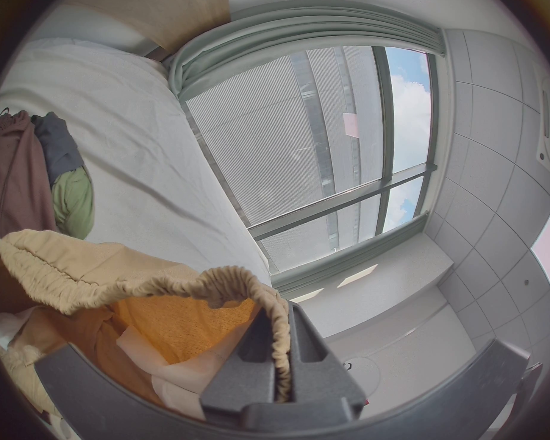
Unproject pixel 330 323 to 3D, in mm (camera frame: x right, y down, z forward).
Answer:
(701, 1322, 1673)

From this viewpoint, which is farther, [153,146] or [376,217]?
[376,217]

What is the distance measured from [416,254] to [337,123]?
2270mm

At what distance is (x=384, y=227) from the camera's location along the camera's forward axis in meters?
2.02

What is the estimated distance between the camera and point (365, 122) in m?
1.14

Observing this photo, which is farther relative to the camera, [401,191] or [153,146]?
[401,191]

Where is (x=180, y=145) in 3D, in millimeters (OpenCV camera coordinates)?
(-476, -374, 662)

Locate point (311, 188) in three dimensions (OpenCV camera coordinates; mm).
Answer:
(360, -309, 1479)

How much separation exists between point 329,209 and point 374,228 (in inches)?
39.47

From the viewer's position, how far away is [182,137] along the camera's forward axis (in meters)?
0.70

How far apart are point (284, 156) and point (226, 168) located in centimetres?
48.8

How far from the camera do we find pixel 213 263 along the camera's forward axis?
24.75 inches

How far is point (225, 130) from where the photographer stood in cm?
101.5

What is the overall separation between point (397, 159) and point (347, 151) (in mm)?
738

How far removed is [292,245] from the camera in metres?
1.73

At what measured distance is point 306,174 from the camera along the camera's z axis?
1371mm

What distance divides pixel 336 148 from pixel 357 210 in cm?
77.4

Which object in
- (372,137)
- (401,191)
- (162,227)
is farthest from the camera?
(401,191)

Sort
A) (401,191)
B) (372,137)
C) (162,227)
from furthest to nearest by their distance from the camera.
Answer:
(401,191), (372,137), (162,227)

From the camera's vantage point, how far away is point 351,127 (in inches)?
45.43

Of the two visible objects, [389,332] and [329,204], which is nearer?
[329,204]

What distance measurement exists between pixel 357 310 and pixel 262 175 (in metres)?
1.99

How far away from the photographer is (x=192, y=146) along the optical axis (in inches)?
31.53
